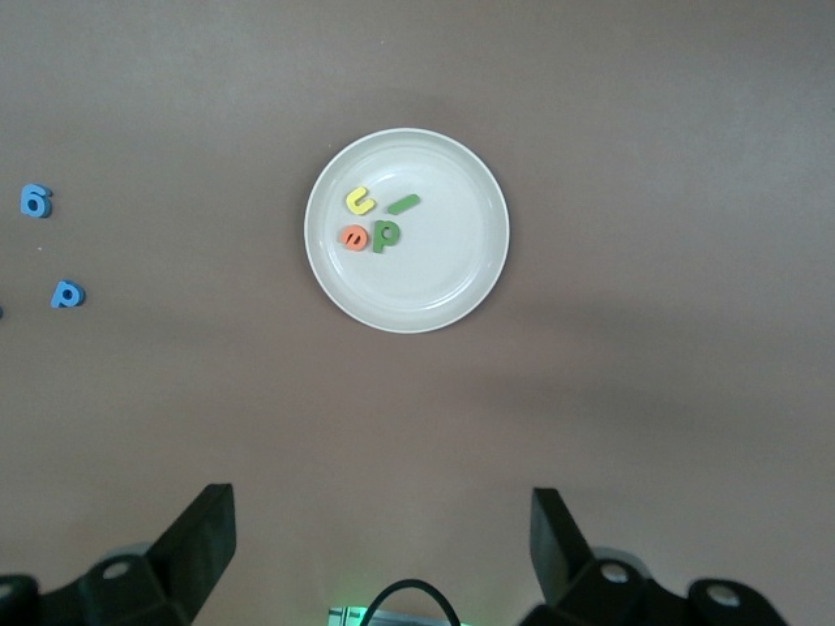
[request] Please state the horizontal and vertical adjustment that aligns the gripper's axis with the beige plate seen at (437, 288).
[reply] 3.2 cm to the right, 4.5 cm up
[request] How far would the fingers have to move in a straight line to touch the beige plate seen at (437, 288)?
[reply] 37.3 cm
